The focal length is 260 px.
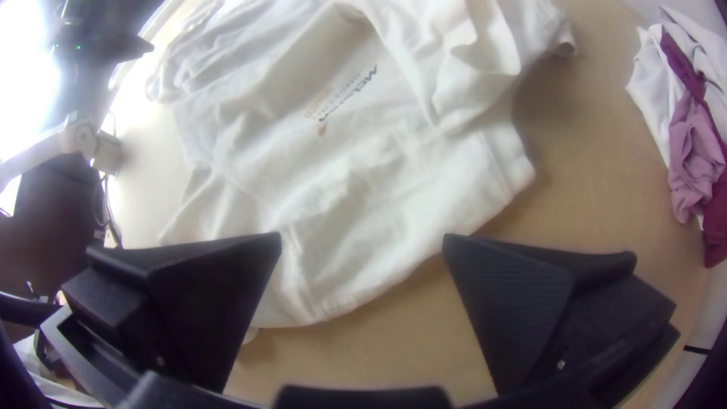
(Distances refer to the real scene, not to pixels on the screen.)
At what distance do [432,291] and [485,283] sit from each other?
0.104 meters

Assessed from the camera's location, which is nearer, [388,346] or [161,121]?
[388,346]

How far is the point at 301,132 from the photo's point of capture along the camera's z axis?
22.1 centimetres

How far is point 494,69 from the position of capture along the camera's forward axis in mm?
154

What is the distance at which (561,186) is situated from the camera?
162 mm

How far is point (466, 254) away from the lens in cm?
8.7

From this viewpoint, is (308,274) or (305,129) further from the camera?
(305,129)

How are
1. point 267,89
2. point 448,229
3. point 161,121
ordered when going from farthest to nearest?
point 161,121
point 267,89
point 448,229

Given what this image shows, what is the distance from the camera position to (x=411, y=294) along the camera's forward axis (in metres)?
0.170

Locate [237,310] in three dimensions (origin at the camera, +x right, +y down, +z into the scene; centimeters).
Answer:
(-4.2, 4.5, 7.0)

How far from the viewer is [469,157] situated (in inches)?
6.73

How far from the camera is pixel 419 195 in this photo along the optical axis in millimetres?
179

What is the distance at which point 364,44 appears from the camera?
0.243 m

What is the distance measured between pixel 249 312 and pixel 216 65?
0.999 ft

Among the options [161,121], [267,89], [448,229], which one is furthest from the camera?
[161,121]

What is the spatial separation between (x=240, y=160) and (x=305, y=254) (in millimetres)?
112

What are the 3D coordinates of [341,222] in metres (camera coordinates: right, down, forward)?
(-0.016, 0.033, 0.177)

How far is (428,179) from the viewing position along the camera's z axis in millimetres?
184

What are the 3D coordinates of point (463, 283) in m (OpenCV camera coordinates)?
(0.038, 0.042, 0.089)

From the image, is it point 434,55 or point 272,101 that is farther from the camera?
point 272,101

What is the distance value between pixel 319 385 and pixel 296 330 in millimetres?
55

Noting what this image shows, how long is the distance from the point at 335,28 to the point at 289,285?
0.771 ft

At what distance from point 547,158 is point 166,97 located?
461 mm
